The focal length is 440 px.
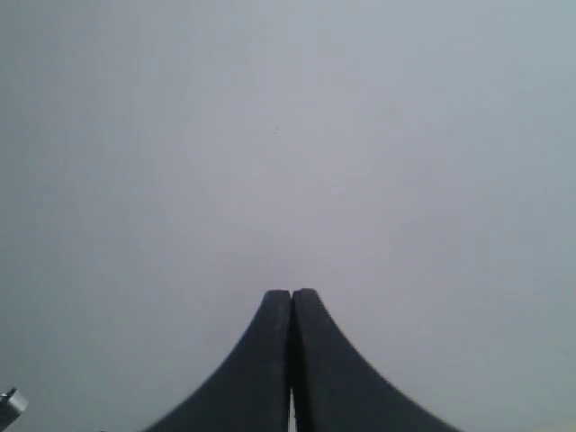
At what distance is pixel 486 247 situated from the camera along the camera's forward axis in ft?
1.880

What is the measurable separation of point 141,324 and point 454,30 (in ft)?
1.605

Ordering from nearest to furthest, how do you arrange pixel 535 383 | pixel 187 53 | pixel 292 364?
pixel 292 364 < pixel 187 53 < pixel 535 383

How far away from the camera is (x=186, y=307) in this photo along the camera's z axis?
1.679 ft

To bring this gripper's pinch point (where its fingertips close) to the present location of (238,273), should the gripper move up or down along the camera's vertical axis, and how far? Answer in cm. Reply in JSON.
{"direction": "down", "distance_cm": 5.3}

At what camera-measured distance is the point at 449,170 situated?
0.529 meters

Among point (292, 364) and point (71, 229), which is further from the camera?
point (71, 229)

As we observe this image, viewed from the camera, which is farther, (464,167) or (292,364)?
(464,167)

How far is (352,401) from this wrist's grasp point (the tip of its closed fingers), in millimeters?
53

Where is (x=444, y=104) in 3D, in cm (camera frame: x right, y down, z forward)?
(18.2, -10.8, 51.6)

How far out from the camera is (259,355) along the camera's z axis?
0.084 metres

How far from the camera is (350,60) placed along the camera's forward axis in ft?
1.651

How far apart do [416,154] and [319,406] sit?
1.591 feet

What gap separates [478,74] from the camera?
512mm

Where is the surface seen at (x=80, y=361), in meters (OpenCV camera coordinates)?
(-0.239, 0.189, 0.520)

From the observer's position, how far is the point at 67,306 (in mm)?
514

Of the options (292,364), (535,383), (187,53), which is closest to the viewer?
(292,364)

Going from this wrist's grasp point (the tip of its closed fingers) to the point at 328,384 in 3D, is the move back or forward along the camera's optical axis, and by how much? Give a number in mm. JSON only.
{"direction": "back", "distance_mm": 47}

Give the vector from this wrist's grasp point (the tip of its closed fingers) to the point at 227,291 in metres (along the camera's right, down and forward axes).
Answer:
(-0.070, 0.073, 0.392)

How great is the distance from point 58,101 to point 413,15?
40.6 centimetres

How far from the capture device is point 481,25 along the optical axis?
0.506 m

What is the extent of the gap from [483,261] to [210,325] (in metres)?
0.357

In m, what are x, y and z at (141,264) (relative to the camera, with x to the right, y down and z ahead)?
(-0.165, 0.075, 0.508)

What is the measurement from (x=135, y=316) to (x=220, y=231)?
0.451 ft

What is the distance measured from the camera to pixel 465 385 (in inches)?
24.26

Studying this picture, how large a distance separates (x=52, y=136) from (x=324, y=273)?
1.131ft
